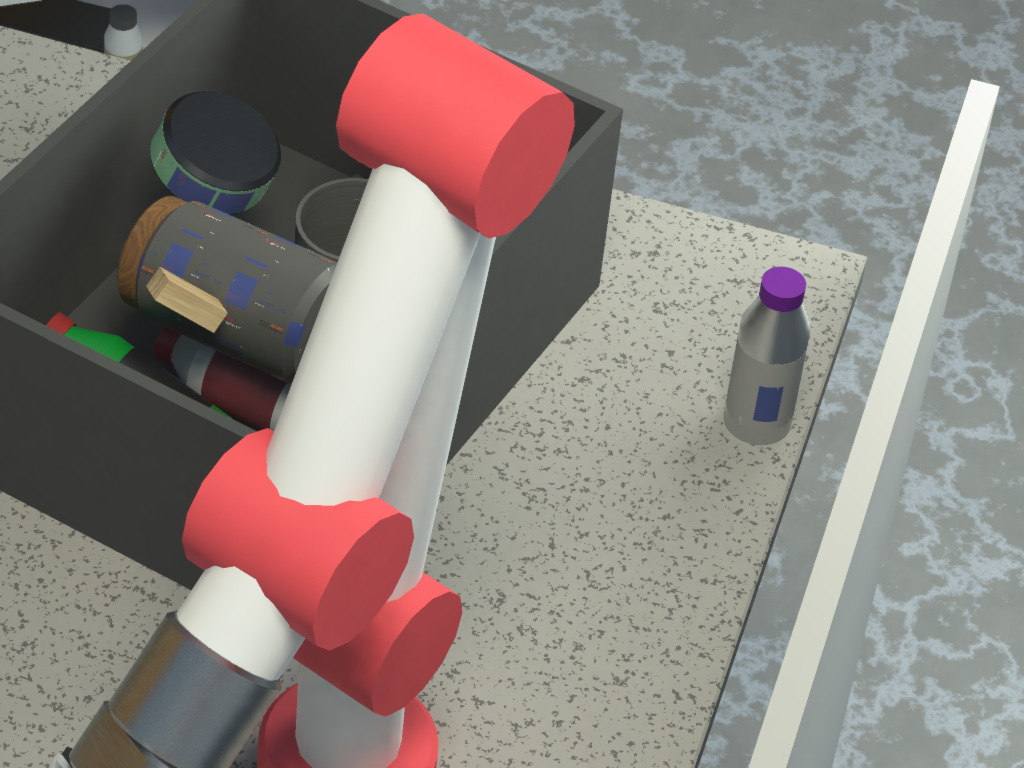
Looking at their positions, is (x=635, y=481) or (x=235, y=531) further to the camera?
(x=635, y=481)

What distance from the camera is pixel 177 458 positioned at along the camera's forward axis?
79.03 inches

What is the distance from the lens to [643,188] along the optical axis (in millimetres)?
3579

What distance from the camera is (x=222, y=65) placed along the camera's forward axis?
2.298 metres

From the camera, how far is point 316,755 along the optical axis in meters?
1.944

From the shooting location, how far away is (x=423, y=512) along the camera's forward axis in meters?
1.811

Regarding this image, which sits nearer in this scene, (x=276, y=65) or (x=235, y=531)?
(x=235, y=531)

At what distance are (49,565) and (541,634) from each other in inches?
12.76

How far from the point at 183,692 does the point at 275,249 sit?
47.9 centimetres

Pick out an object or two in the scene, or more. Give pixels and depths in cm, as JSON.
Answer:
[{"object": "jar", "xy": [233, 272], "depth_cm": 209.4}, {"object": "can", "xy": [215, 151], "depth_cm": 216.3}]

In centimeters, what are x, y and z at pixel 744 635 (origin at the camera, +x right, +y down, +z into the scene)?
(22.7, 24.6, 314.4)

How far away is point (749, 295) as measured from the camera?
232.1cm

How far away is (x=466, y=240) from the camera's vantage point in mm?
1669

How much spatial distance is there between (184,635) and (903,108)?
2148 mm

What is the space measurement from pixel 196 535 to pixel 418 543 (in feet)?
0.536

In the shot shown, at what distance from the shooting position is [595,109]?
2.195 metres

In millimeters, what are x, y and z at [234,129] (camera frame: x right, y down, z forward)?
(-188, -173, 2182)

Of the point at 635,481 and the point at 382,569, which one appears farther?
the point at 635,481
